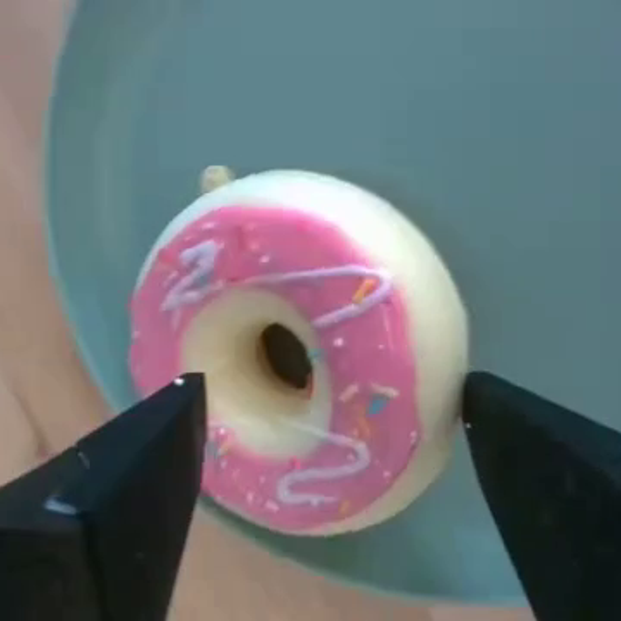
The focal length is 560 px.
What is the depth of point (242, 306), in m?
0.11
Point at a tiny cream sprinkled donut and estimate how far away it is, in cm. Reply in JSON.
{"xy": [290, 268], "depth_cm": 10.3}
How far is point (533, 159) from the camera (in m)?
0.12
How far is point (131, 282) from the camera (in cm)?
16.1
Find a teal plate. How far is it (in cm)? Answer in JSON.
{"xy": [601, 138], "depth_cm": 11.5}
